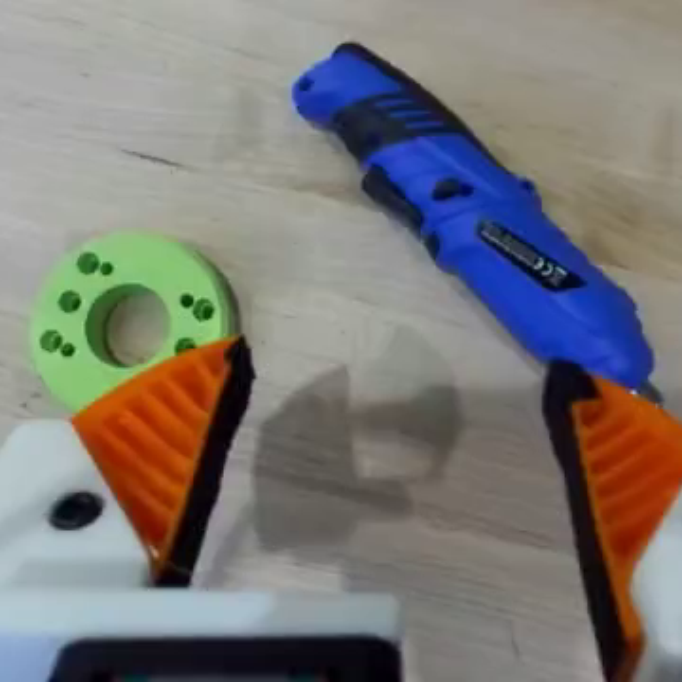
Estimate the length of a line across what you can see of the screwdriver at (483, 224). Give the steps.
True span: about 5.3 cm
Opposite edges: (441, 267), (527, 181)
Apparent span = sqrt((527 - 441)^2 + (267 - 181)^2) = 122 px
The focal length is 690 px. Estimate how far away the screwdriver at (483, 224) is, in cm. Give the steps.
Depth = focal length * true span / apparent span = 690 * 5.3 / 122 = 30.0 cm
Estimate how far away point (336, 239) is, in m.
0.334
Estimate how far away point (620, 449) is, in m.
0.171
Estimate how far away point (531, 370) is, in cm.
32.4
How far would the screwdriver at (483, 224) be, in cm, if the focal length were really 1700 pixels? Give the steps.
Depth = focal length * true span / apparent span = 1700 * 5.3 / 122 = 73.9 cm
